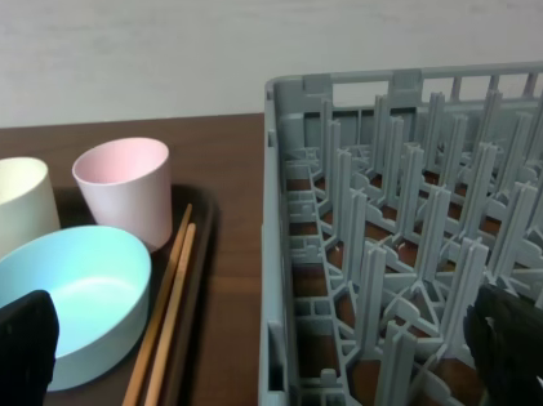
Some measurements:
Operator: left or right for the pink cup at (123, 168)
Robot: Left
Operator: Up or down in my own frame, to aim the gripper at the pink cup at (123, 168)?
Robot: Down
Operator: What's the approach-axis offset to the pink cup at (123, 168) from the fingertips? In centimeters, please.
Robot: About 27.1 cm
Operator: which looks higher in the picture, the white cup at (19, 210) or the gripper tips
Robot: The white cup at (19, 210)
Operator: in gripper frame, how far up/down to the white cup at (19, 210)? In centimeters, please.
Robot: 8.3 cm down
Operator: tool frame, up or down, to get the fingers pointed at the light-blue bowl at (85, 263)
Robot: Down
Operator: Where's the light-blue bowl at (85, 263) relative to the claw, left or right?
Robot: Left
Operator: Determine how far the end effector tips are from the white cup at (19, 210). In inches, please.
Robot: About 10.9 in
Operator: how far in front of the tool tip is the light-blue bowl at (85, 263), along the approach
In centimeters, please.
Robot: About 20.1 cm
